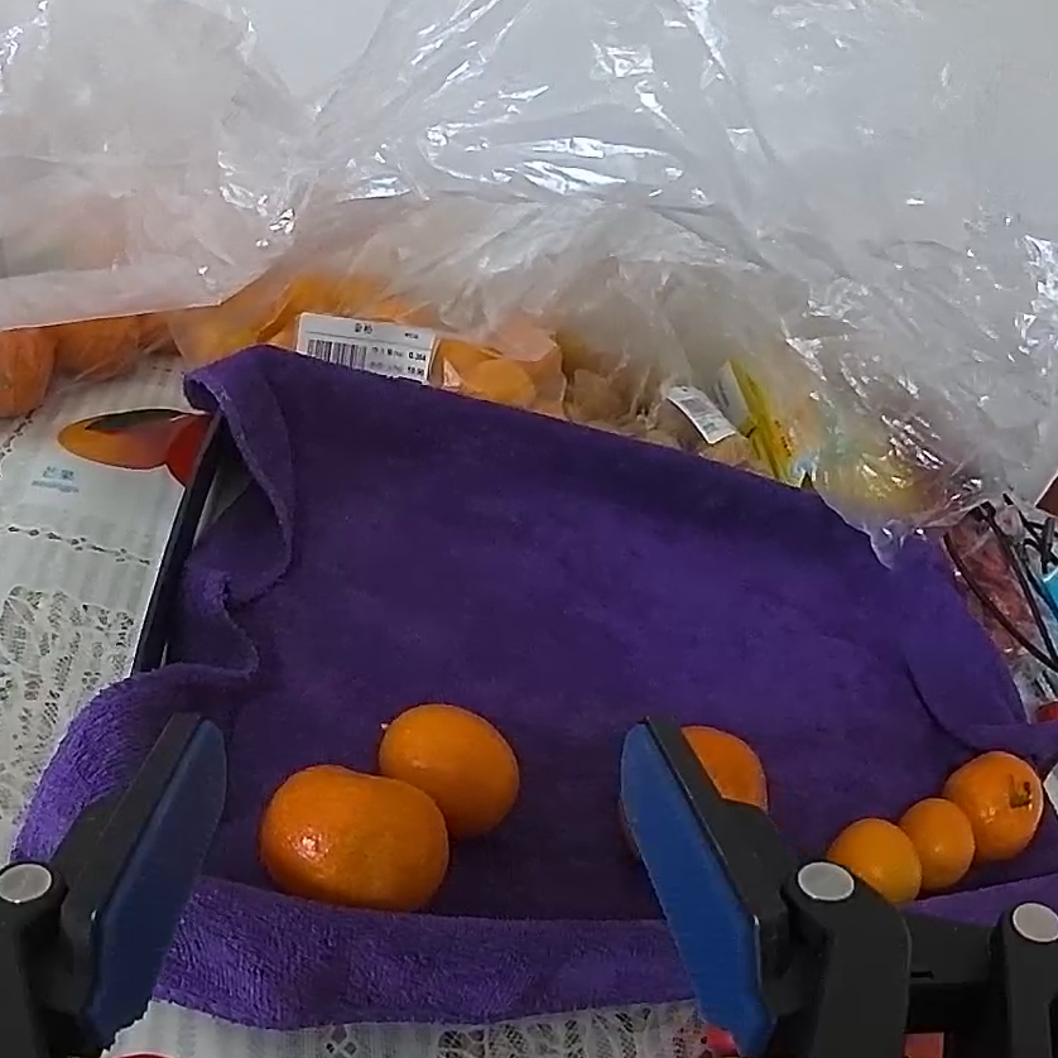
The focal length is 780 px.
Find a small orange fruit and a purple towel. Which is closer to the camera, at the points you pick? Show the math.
Small orange fruit: pixel (439, 749), depth: about 18.4 cm
Purple towel: pixel (419, 544), depth: about 27.8 cm
Comparison: 18.4 < 27.8
Answer: small orange fruit
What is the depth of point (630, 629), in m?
0.276
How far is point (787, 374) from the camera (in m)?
0.297
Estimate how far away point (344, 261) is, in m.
0.275
